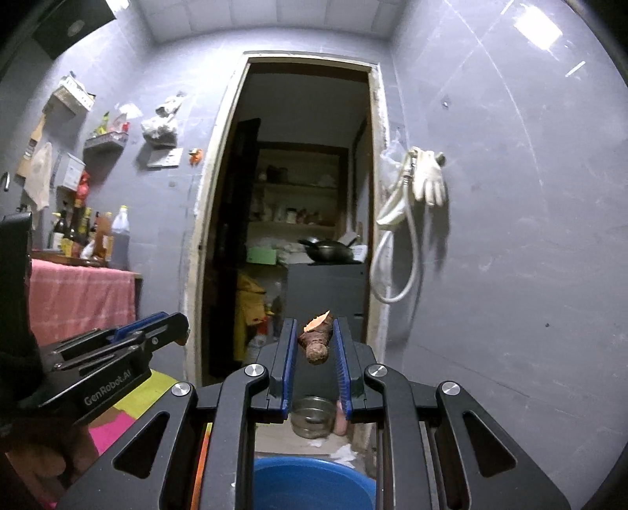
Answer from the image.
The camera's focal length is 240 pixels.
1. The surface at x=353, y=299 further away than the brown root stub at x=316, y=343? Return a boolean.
true
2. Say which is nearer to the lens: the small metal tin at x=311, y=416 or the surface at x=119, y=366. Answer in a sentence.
From the camera's viewpoint, the closer of the small metal tin at x=311, y=416 and the surface at x=119, y=366 is the surface at x=119, y=366.
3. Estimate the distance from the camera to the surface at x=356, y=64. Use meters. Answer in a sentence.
Looking through the camera, the surface at x=356, y=64 is about 0.974 metres away.
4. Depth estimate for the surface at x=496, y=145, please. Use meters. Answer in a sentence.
The scene depth at the surface at x=496, y=145 is 0.400 metres.
